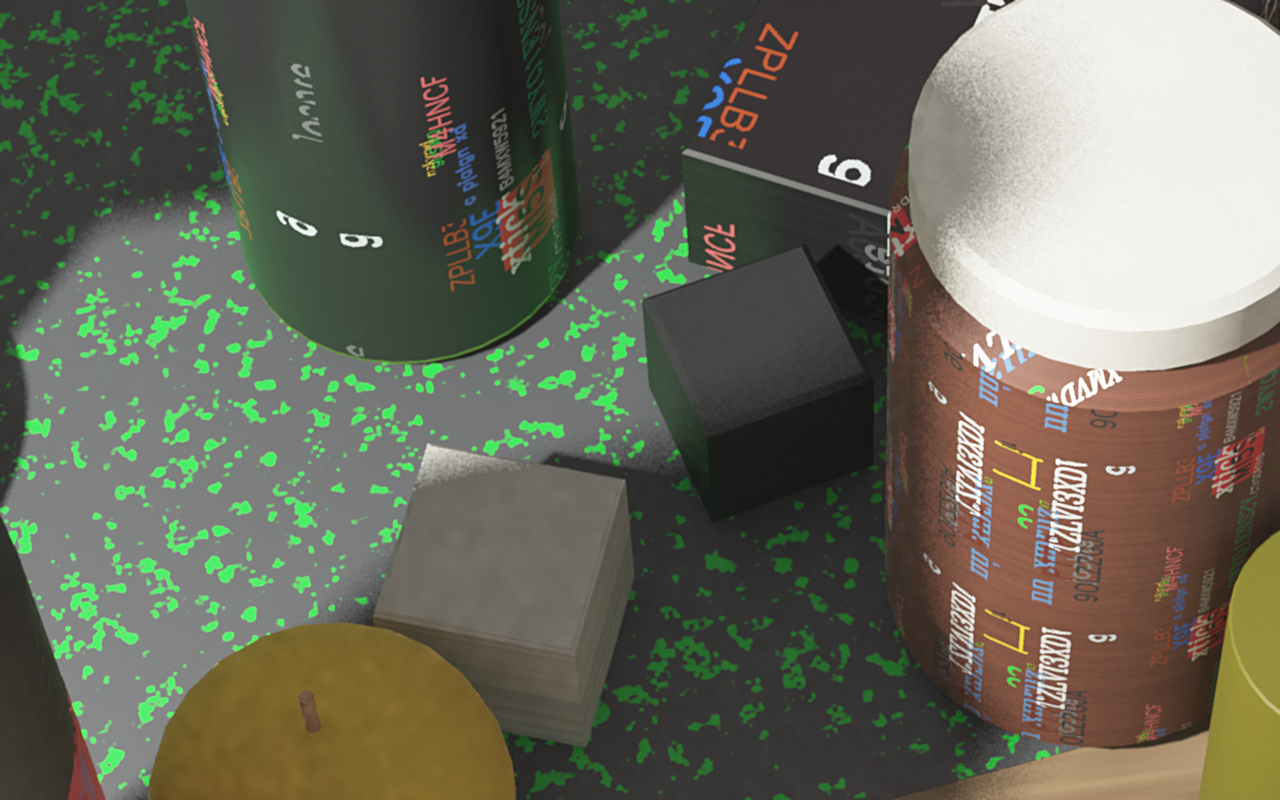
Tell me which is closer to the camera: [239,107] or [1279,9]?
[239,107]

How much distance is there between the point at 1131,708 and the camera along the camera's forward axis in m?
0.687

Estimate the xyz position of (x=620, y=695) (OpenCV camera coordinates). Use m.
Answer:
(-0.004, 0.054, 0.715)

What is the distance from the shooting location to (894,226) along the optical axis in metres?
0.625

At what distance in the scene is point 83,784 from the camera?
55.0 cm

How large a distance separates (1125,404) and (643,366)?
0.166m

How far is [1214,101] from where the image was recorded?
0.611m

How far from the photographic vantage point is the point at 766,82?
742 mm

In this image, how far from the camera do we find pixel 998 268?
0.596 metres

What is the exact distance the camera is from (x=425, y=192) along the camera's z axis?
706mm

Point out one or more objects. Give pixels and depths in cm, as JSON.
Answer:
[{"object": "jar", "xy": [1085, 361], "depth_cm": 60.0}]

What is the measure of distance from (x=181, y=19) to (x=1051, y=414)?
262mm

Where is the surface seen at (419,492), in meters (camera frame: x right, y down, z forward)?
(-0.039, 0.016, 0.698)

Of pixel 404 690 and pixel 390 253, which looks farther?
pixel 390 253

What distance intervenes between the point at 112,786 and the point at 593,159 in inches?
6.36

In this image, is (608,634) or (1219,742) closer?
(1219,742)

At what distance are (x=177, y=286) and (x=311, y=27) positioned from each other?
0.383 ft

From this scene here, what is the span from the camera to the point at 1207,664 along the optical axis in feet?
2.239
